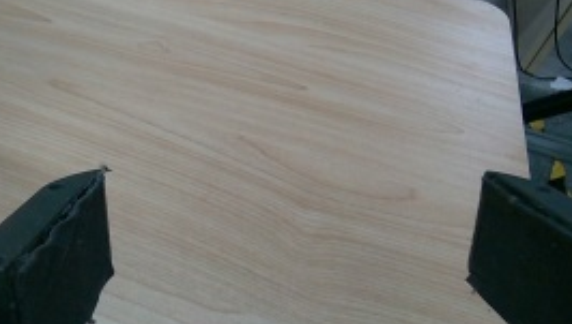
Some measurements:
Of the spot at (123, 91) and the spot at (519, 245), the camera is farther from the spot at (123, 91).
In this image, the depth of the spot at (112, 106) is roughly 26 centimeters.
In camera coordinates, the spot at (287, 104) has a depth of 28 centimeters.
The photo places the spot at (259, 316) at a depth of 19 centimeters.
